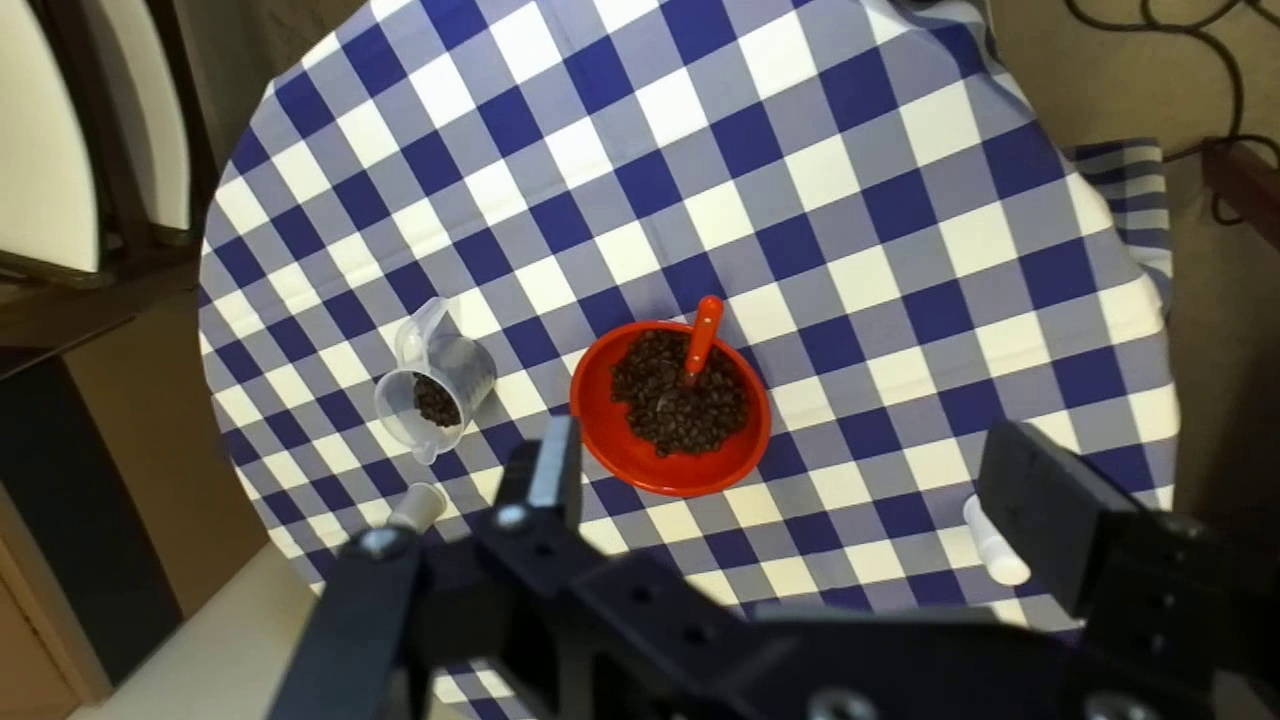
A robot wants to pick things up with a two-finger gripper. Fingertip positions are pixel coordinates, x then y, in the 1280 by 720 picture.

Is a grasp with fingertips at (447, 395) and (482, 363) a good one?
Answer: Yes

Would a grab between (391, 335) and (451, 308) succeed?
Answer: Yes

